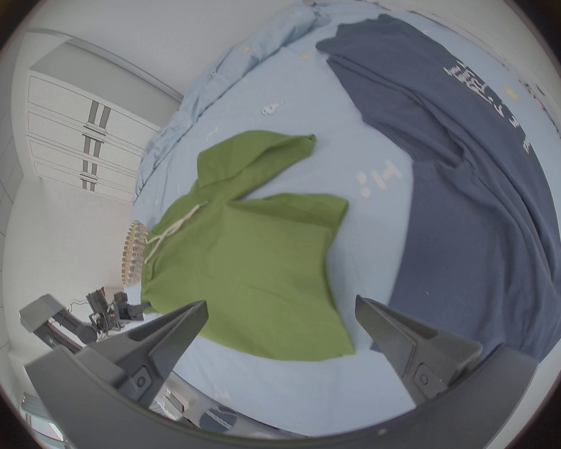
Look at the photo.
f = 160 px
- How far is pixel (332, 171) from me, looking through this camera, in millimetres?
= 191
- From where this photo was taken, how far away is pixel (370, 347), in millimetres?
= 125
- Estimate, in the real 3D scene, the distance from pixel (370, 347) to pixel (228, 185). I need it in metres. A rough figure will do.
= 0.32
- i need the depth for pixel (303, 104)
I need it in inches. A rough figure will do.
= 10
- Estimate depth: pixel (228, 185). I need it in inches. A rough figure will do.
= 11
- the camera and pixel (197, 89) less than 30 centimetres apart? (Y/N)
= N.
